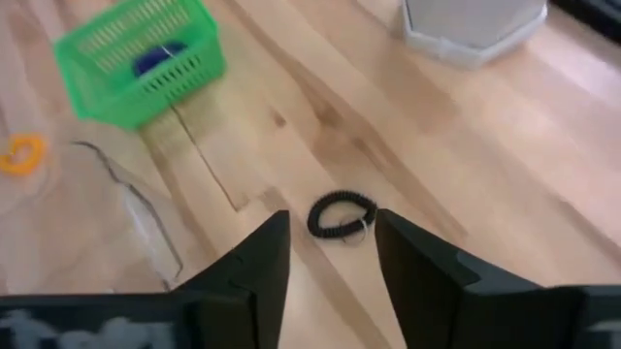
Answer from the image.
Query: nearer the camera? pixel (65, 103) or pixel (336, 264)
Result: pixel (336, 264)
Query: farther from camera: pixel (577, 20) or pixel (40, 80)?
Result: pixel (40, 80)
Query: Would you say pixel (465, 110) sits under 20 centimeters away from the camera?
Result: no
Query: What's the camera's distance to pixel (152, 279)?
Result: 27.4 centimeters
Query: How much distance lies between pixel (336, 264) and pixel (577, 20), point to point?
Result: 30.7 centimeters
